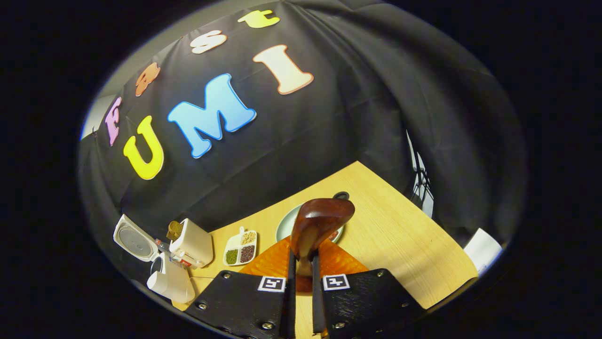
measured depth of the spot at (412, 124)	18.3 inches
the spot at (260, 111) distance from viewpoint	21.5 inches
distance between the spot at (407, 179) and the spot at (351, 162)	14.8 inches
the spot at (407, 179) vs the spot at (273, 109) closest	The spot at (273, 109)
further back: the spot at (351, 162) or the spot at (373, 107)	The spot at (351, 162)
point-to-point distance the spot at (273, 109)–the spot at (412, 124)	22.3 inches
the spot at (237, 174) z distance from camera	24.2 inches
